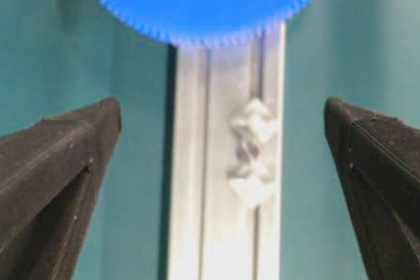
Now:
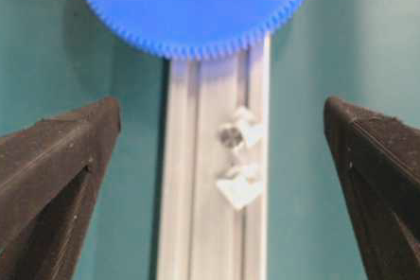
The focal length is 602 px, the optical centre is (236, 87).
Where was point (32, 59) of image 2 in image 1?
[26, 34]
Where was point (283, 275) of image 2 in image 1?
[297, 274]
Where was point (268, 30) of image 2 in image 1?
[285, 17]
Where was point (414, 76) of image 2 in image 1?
out of view
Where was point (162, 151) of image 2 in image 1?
[169, 140]
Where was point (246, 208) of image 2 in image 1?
[259, 207]
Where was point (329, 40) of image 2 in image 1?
[350, 18]
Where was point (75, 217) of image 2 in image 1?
on the gripper
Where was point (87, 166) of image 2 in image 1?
on the gripper
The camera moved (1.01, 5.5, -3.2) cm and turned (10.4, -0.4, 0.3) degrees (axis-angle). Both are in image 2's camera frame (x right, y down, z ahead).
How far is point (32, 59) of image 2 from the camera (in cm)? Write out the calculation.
Match in image 1: (26, 34)
Lens distortion: small
Corrected for the turn = (26, 34) rotated by (-10.4, 0.4, -0.3) degrees = (31, 145)
Parallax in y = 145 - 59 = 86 px
Pixels from centre = 145 - 87 = 58 px
Depth = (focal length * move down - pixels from centre * move ahead) / parallax = (602 * 5.5 - 58 * (-3.2)) / 86 = (3311 - (-185.6)) / 86 = 3496.6 / 86 = 40.7 cm
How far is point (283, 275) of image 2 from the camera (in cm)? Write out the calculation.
Match in image 1: (297, 274)
Lens distortion: small
Corrected for the turn = (297, 274) rotated by (-10.4, 0.4, -0.3) degrees = (308, 402)
Parallax in y = 402 - 275 = 127 px
Pixels from centre = 402 - 87 = 315 px
Depth = (focal length * move down - pixels from centre * move ahead) / parallax = (602 * 5.5 - 315 * (-3.2)) / 127 = (3311 - (-1008)) / 127 = 4319 / 127 = 34.0 cm
